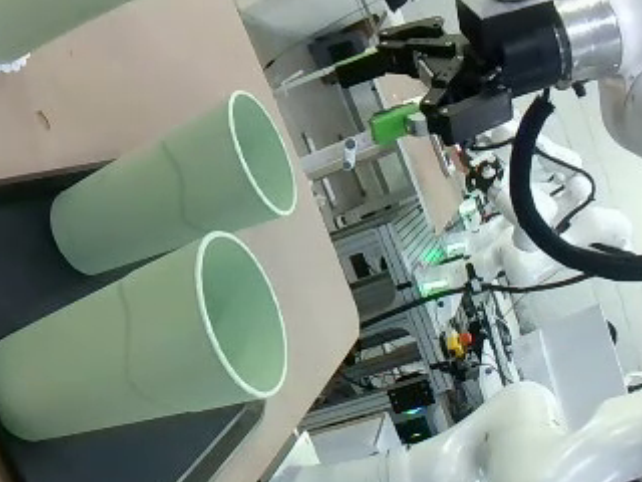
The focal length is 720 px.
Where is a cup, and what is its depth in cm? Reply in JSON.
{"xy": [187, 336], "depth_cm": 32.0}
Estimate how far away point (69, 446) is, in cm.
42.5
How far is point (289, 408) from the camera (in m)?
0.735
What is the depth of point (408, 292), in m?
2.390
